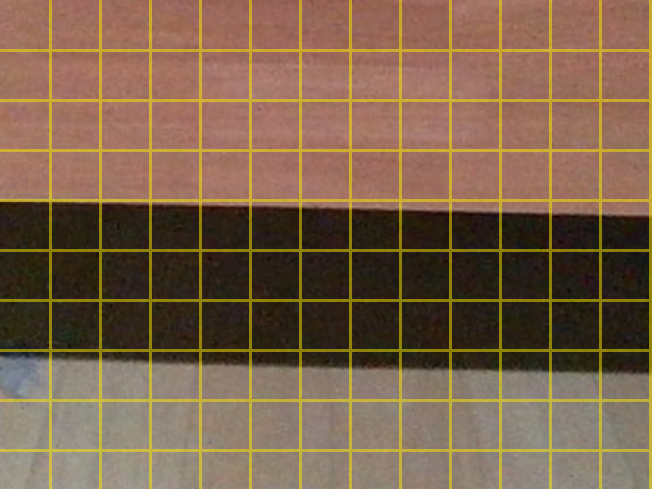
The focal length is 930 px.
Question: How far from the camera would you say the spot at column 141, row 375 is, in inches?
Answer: ~35.6 inches

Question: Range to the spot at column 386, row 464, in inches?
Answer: ~32.4 inches

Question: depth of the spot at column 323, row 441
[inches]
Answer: ~33.3 inches

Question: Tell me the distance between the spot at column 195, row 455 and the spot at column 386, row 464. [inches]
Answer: ~6.6 inches

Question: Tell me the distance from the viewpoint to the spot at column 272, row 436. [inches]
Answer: ~33.4 inches

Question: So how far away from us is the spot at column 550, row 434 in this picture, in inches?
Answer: ~34.0 inches

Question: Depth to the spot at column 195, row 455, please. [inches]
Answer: ~32.6 inches

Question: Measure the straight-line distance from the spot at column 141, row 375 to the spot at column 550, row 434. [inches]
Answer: ~15.3 inches

